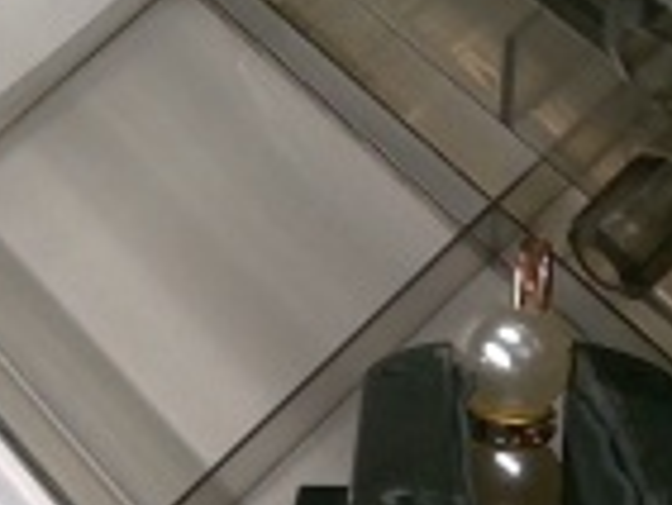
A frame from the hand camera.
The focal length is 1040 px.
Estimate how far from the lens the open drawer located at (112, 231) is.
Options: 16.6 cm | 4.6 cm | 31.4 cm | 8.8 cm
16.6 cm
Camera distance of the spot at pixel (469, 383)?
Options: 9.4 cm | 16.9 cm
9.4 cm
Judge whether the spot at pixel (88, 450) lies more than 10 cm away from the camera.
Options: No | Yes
Yes
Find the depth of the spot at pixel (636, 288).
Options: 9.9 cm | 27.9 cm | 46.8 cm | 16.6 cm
9.9 cm
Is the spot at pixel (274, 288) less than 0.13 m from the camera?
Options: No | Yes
No
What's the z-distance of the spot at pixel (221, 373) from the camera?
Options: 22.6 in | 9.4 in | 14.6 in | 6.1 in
6.1 in
